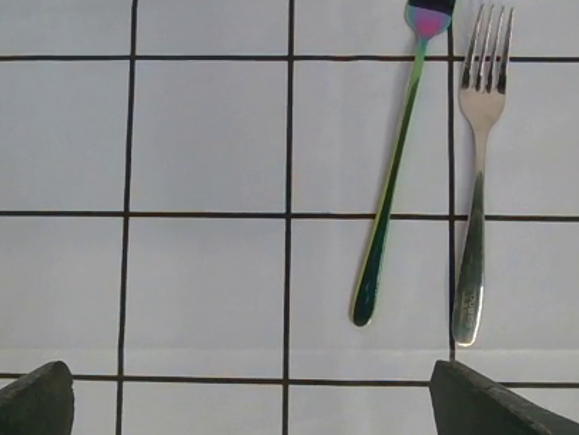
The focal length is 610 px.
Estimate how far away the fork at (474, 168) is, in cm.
31.6
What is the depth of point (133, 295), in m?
0.310
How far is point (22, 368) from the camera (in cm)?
30.9
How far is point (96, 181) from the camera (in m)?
0.315
